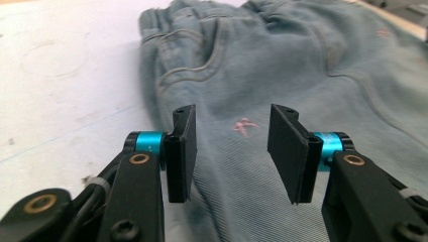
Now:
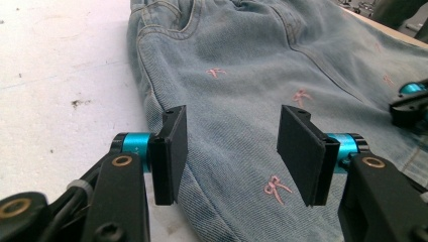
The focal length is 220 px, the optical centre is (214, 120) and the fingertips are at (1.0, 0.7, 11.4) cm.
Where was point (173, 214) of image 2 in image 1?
out of view
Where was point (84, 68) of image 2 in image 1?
[91, 121]
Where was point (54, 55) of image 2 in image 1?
[51, 105]
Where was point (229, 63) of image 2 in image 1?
[260, 101]
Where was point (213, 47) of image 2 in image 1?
[245, 81]
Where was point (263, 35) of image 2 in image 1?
[301, 63]
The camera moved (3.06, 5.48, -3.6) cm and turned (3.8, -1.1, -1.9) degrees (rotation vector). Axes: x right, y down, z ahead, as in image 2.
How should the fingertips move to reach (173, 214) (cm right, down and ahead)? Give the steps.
Same point in image 1: out of view, so can't triangulate
Depth by eye ≈ 12.2 cm
Right of the camera = (x − centre x) × depth ÷ focal length = (173 − 214) × 12.2 ÷ 220 = -2.3 cm
Down from the camera = (y − centre y) × depth ÷ focal length = (214 − 120) × 12.2 ÷ 220 = 5.2 cm
From the fingertips = (right, down, depth) − fingertips = (-2.3, 5.2, 12.2) − (1.0, 0.7, 11.4) = (-3.3, 4.5, 0.8) cm
Between the fingers? no
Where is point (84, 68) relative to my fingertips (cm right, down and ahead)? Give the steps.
Same point in image 1: (91, 121)
Lens distortion: small
With the camera's turn undone = (91, 121) rotated by (-3.8, 1.1, 1.9) degrees = (96, 132)
Disparity in y = 132 − 68 = 64 px
Pixels from centre = 132 − 120 = 12 px
Depth = (focal length × move down − pixels from centre × move ahead) ÷ disparity = (220 × 5.48 − 12 × (-3.6)) ÷ 64 = (1205.6 − (-43.2)) ÷ 64 = 1248.8 ÷ 64 = 19.5 cm
Right of the camera = (x − centre x) × depth ÷ focal length = (84 − 214) × 19.5 ÷ 220 = -11.5 cm
Down from the camera = (y − centre y) × depth ÷ focal length = (68 − 120) × 19.5 ÷ 220 = -4.6 cm
From the fingertips = (right, down, depth) − fingertips = (-11.5, -4.6, 19.5) − (1.0, 0.7, 11.4) = (-12.5, -5.3, 8.1) cm
Between the fingers? no
